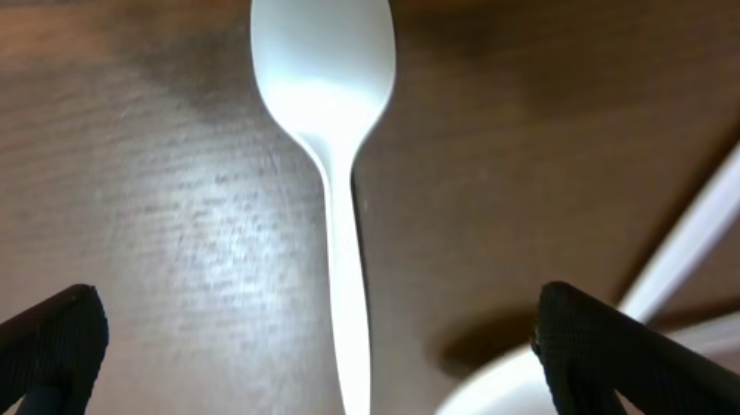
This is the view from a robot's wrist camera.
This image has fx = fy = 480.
If you convert top-origin pixel y to y-up coordinates using y' = height - y, which has the smaller y', the pale utensil @ (507, 390) or the white spoon @ (320, 11)? the pale utensil
If the photo is trimmed a little at a time from the bottom, which of the white spoon @ (320, 11) or the pale utensil @ (507, 390) gets cut off first? the pale utensil
Which way in the image would the white spoon @ (320, 11) need to slide to cover the pale utensil @ (507, 390), left or right? right
